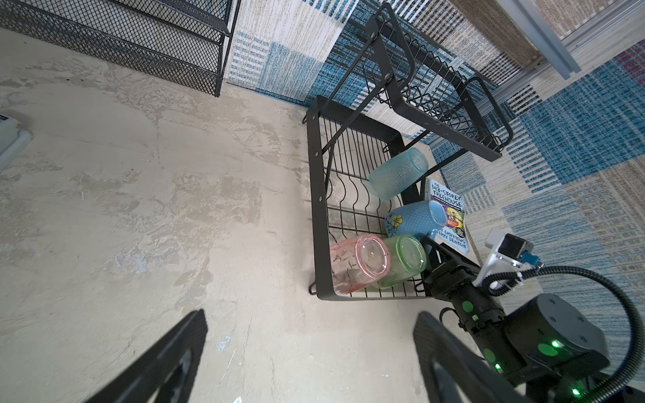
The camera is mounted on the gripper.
[request] Point <128, 75> or point <370, 113>, farther from camera? Reply in plain English.
[reply] Probably point <370, 113>.
[request] How far would I have to move to get from point <328, 259> to point <127, 154> in a straight line? Reply in plain English.
[reply] I get 341 millimeters.
[request] Nearer to camera: point <493, 25>, or point <328, 259>? Reply in plain English.
[reply] point <328, 259>
[request] depth from camera for point <127, 154>
Reply in plain English.
[reply] 342 millimeters, roughly.
